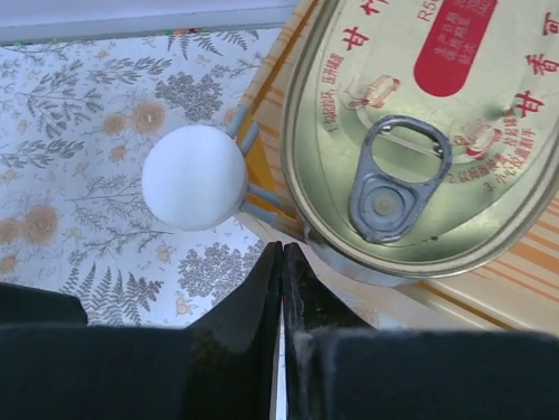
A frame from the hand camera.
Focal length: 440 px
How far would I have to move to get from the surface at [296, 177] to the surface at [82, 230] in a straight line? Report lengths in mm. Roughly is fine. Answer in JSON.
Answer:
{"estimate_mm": 443}
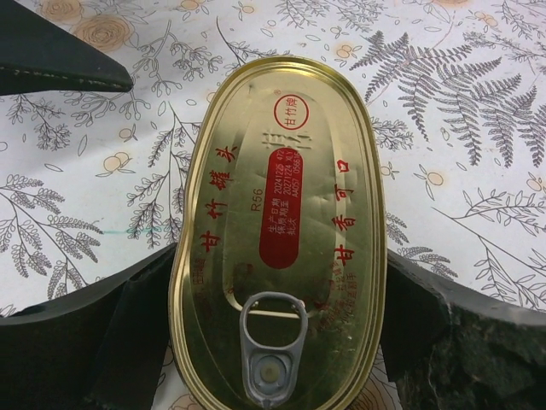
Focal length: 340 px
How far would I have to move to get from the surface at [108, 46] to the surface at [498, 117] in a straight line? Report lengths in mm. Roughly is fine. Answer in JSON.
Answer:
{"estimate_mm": 250}
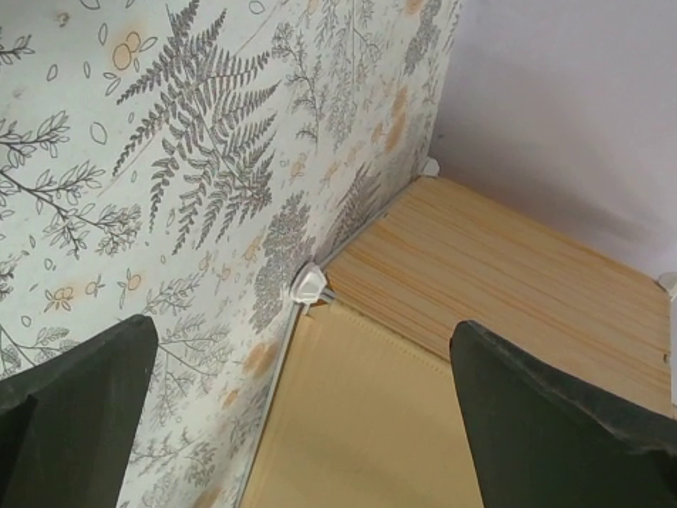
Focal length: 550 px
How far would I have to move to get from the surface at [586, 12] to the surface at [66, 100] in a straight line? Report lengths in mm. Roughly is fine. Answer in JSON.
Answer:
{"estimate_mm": 471}
